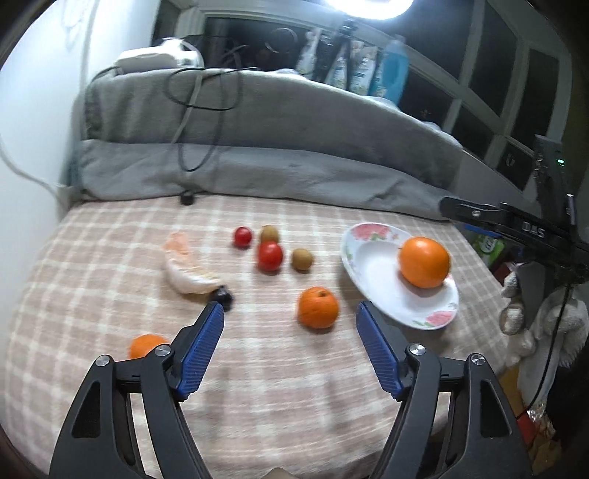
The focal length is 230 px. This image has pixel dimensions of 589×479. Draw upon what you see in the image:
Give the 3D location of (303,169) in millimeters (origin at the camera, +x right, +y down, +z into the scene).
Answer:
(21, -121, 354)

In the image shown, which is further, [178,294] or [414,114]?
[414,114]

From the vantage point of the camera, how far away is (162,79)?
0.792 ft

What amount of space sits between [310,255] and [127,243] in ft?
0.745

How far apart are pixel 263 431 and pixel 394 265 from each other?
261 millimetres

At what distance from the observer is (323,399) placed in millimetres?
153

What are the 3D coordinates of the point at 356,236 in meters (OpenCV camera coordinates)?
(0.086, -0.010, 0.289)

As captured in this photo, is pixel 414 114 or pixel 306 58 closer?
pixel 306 58

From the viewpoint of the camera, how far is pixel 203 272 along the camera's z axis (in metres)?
0.204

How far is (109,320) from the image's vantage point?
0.507ft

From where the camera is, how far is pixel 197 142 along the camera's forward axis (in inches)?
12.97

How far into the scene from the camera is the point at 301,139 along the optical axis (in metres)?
0.361

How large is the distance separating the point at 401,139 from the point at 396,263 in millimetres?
260

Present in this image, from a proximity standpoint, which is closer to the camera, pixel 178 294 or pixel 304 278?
pixel 178 294

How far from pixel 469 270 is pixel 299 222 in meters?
0.352

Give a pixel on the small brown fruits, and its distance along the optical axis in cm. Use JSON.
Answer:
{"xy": [302, 259], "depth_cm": 25.3}

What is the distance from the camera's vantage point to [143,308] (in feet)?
0.583

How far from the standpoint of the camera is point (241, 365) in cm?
16.5
